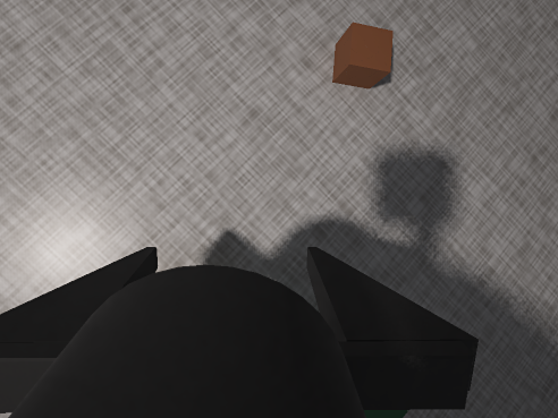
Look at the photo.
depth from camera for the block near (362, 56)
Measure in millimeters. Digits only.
227

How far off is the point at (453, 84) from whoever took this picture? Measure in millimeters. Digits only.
277

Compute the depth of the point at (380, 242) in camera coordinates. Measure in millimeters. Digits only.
255

